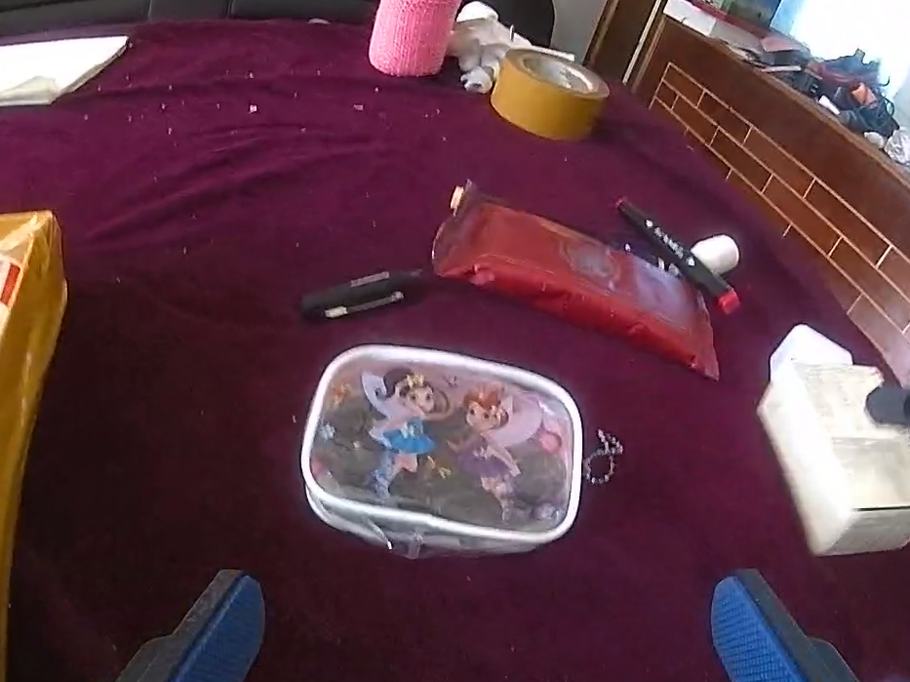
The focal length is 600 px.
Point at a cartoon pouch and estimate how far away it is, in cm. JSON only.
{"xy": [443, 451], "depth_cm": 20.4}
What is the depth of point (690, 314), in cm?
33.3
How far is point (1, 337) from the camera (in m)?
0.159
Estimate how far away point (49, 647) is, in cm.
14.0
